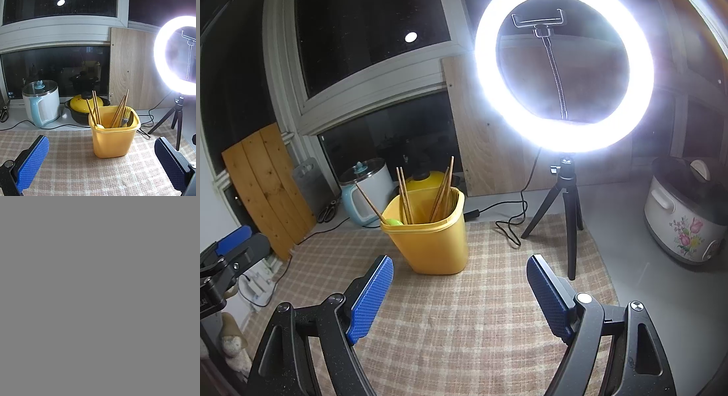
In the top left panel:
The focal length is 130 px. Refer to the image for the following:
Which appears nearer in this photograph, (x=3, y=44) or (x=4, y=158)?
(x=4, y=158)

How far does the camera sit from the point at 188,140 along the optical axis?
440mm

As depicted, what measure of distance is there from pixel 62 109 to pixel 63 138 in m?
0.208

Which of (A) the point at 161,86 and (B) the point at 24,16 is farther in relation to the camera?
(A) the point at 161,86

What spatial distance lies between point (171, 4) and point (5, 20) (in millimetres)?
922

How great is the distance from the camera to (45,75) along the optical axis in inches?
25.30

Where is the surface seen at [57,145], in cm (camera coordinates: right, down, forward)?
(-14.5, 17.0, 42.4)

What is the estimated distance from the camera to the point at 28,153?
0.260 ft

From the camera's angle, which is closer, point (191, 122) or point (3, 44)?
point (3, 44)

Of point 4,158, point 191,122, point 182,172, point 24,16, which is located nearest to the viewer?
point 182,172

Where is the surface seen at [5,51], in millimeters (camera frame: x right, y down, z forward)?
(-476, -240, 505)

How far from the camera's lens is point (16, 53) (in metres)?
0.554

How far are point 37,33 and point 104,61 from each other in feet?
1.200

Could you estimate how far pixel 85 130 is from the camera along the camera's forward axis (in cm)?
50.8

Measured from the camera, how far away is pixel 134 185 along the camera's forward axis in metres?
0.293

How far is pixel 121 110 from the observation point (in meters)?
0.419

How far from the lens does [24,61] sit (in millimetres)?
584

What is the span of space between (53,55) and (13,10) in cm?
34.5

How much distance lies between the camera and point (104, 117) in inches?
16.50

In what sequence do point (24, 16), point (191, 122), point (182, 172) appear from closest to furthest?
point (182, 172) → point (24, 16) → point (191, 122)

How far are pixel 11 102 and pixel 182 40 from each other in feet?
2.862

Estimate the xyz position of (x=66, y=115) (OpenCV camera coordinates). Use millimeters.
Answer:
(-151, 81, 599)

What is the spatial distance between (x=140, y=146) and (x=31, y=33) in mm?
661
